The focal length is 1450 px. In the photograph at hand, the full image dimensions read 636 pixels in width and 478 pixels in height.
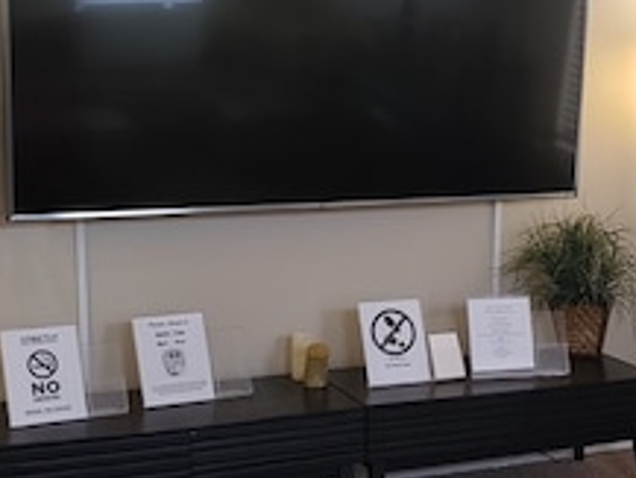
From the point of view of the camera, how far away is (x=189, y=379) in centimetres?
424

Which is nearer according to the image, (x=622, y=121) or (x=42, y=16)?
(x=42, y=16)

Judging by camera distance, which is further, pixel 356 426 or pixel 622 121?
pixel 622 121

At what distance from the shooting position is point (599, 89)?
4842 mm

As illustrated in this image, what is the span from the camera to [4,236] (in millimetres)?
4268

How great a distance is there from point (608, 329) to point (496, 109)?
90 cm

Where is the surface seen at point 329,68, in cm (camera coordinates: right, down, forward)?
(4, -50, 435)

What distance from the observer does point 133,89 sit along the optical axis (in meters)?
4.15

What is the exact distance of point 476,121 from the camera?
457cm

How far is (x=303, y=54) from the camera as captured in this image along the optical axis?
14.2ft

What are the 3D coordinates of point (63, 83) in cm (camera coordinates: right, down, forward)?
(-69, -42, 409)

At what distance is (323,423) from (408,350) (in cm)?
48

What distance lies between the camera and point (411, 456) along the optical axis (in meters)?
4.21

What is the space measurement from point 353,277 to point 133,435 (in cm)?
100

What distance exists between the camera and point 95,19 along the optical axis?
4.10 metres

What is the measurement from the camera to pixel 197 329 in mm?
4291

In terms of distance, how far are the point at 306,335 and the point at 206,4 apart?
106 centimetres

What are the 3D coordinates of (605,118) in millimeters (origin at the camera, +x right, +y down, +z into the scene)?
(974, -410, 4869)

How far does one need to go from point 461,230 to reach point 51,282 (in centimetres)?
131

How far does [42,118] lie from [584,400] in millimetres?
1773
